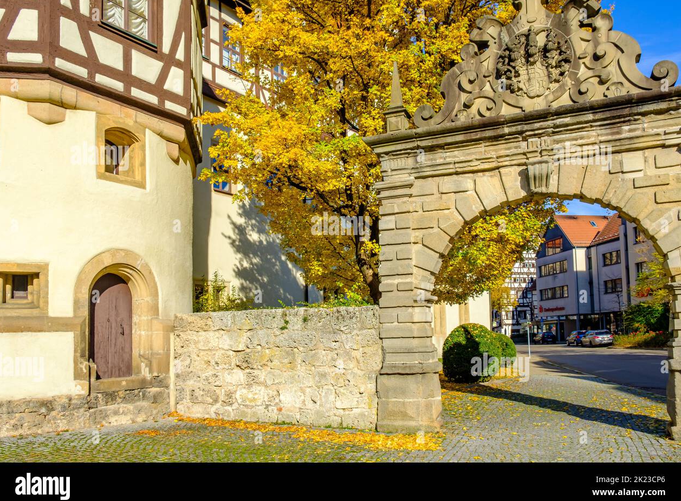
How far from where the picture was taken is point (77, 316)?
10.3 meters

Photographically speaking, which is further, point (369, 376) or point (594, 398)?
point (594, 398)

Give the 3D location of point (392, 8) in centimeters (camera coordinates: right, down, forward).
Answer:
(95, -442, 1110)

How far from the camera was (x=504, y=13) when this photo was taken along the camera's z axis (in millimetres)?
11691

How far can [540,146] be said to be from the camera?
29.3 feet

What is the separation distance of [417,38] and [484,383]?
8.98 metres

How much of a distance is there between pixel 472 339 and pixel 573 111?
8443mm

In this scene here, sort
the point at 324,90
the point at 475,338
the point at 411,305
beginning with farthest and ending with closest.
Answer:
the point at 475,338, the point at 324,90, the point at 411,305

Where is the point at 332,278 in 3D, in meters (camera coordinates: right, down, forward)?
(-0.18, 0.62, 13.33)

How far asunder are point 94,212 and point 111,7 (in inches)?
153

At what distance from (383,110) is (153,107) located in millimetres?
4430

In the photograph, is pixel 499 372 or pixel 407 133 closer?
pixel 407 133

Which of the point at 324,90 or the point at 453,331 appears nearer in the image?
the point at 324,90

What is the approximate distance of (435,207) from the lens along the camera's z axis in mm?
9518

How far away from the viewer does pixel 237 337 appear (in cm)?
1088

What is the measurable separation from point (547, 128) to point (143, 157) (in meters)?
7.32

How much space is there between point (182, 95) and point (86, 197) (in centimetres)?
313

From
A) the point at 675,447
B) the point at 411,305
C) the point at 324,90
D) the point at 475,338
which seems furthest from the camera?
the point at 475,338

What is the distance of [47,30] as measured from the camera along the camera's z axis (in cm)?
1007

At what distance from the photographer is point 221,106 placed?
17695 mm

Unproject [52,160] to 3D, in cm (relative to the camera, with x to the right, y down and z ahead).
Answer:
(-490, -153, 1030)

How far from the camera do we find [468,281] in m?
13.4

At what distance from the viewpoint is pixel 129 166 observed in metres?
11.6
